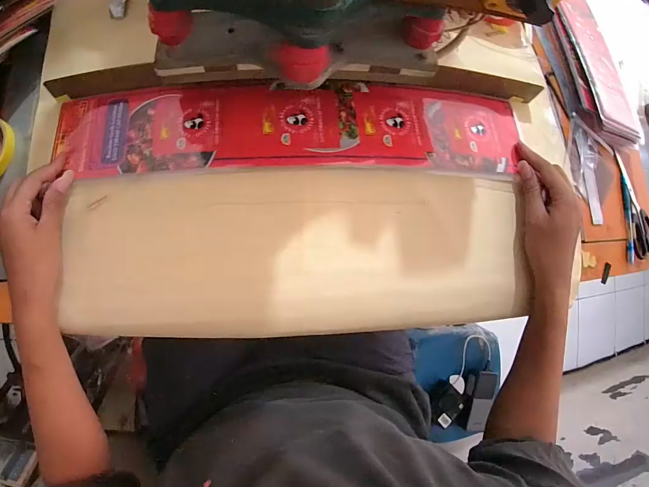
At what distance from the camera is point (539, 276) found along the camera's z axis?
376 mm

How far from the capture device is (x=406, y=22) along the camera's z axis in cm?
27.9

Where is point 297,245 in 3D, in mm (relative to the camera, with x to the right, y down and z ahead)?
(-25, 2, 364)

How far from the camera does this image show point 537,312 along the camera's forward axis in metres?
0.387

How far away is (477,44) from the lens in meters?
0.438

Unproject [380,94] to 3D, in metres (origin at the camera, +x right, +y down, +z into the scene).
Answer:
(0.067, -0.166, 0.403)

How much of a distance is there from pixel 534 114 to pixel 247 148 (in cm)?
38.5

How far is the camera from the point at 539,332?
1.264 feet

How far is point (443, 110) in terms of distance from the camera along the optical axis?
412 millimetres

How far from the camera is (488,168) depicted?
40.6cm

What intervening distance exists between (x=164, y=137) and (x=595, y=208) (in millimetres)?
562

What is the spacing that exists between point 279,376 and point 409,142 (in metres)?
0.333

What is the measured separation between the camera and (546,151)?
43.2 centimetres

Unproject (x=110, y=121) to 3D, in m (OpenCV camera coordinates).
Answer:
(-0.226, -0.136, 0.349)

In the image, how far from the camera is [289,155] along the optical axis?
14.58 inches

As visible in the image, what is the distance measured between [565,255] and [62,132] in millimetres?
578
